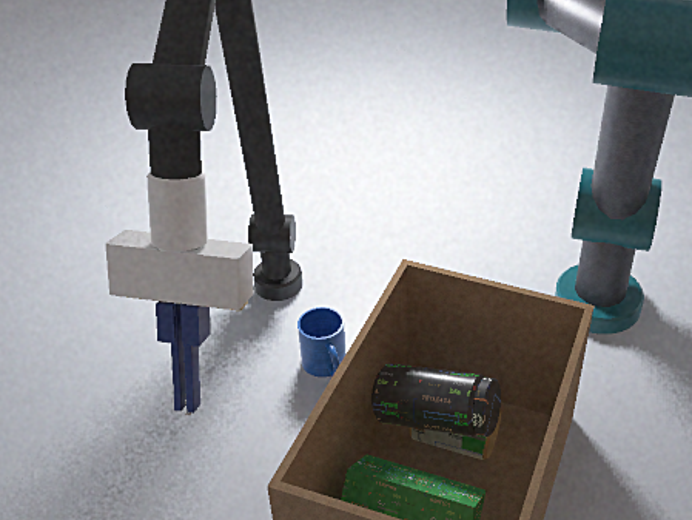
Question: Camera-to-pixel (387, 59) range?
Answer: 2.055 metres

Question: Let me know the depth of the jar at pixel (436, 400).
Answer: 1.056 metres

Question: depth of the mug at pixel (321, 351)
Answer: 1.257 metres

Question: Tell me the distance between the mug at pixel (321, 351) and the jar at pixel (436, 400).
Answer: 0.252 metres

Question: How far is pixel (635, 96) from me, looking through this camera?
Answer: 0.979 metres

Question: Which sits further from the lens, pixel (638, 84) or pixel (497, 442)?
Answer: pixel (497, 442)

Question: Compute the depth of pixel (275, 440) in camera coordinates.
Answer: 1.210 metres

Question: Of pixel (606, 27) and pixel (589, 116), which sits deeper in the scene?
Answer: pixel (589, 116)

